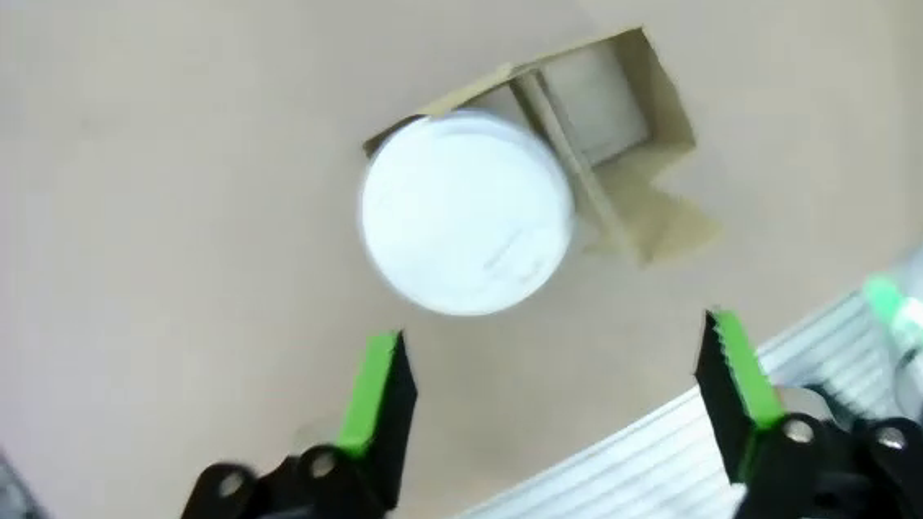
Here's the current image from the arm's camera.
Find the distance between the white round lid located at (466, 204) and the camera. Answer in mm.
~252 millimeters.
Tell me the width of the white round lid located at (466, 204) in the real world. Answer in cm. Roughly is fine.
~9 centimeters.
